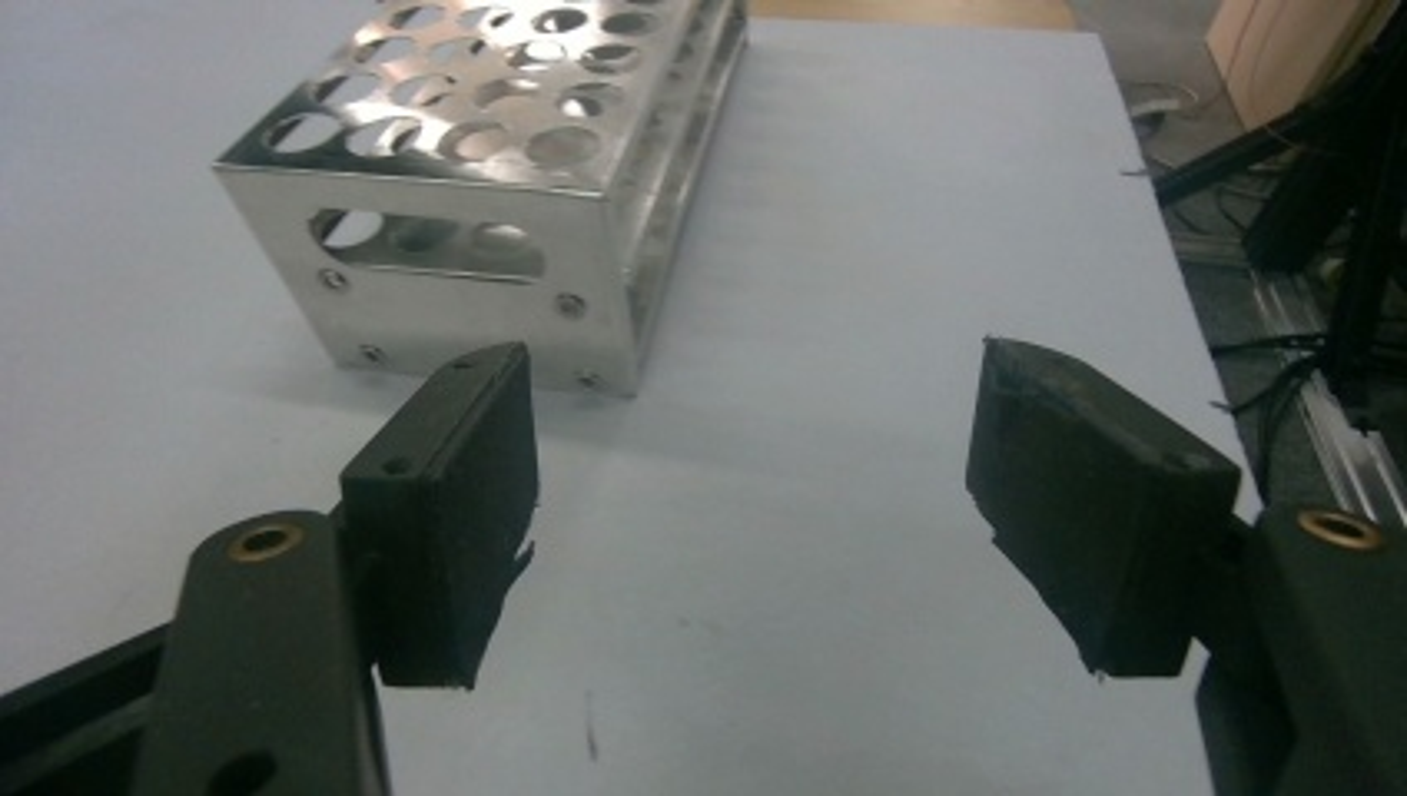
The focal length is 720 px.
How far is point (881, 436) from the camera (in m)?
0.206
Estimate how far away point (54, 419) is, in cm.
22.5
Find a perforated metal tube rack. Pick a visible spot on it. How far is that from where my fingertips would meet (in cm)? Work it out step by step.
Where the fingertips would meet: at (759, 439), depth ≈ 11.2 cm
Perforated metal tube rack: at (462, 177), depth ≈ 16.8 cm
Forward = object depth - fingertip depth = 16.8 - 11.2 = 5.6 cm
Right of the fingertips ≈ -6.5 cm
Down from the fingertips ≈ -5.8 cm
Distance = sqrt(forward^2 + right^2 + down^2) = sqrt(5.6^2 + (-6.5)^2 + (-5.8)^2) = 10.4 cm
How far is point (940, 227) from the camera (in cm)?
27.0
